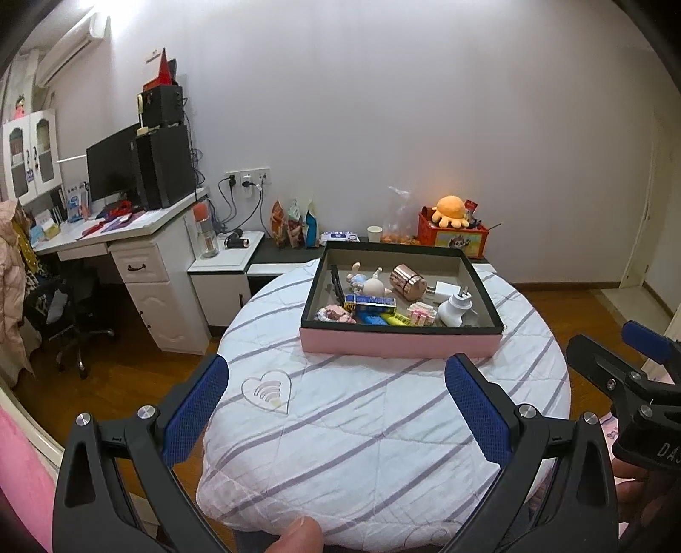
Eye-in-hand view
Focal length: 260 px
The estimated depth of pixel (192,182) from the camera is 114cm.
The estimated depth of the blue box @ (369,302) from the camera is 40cm.
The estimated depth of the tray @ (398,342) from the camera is 33cm.
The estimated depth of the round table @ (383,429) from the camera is 26cm.
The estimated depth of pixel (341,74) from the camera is 95cm.
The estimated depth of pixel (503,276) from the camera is 155cm.
